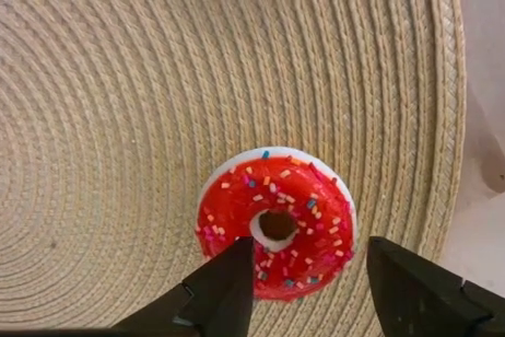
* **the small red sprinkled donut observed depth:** 10.4 centimeters
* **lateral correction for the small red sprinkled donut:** Left
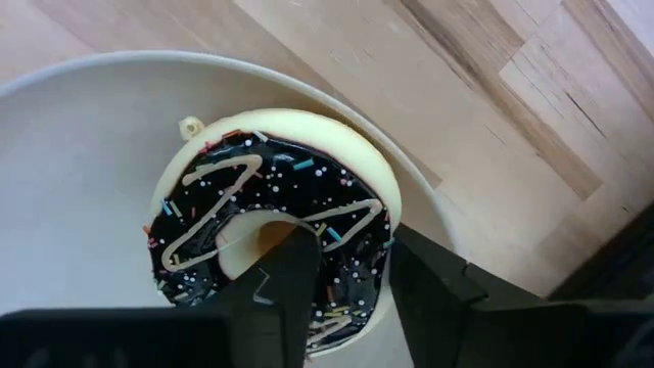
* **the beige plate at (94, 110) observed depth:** 10.1 centimeters
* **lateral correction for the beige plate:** Left
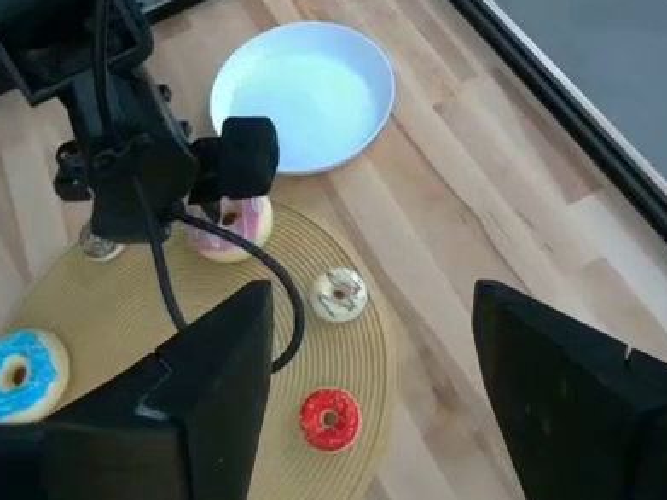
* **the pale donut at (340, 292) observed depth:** 49.1 centimeters
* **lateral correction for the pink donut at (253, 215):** Left
